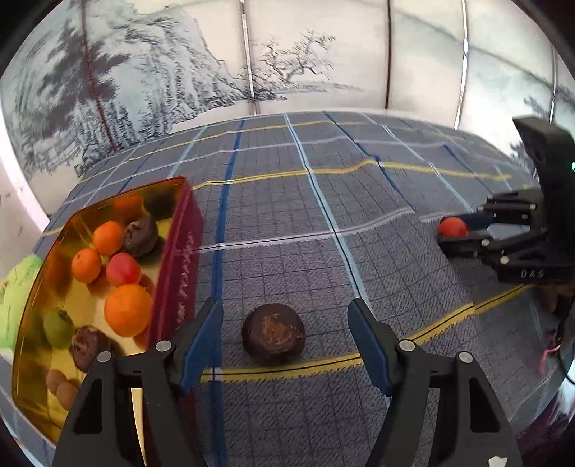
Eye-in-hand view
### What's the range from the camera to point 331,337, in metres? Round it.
0.13 m

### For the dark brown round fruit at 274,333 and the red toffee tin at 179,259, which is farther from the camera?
the red toffee tin

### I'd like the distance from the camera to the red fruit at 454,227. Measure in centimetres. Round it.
16 cm

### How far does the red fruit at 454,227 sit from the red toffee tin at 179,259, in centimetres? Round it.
23 cm

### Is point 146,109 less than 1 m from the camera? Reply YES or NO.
YES

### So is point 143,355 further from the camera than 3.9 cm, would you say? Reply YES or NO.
YES

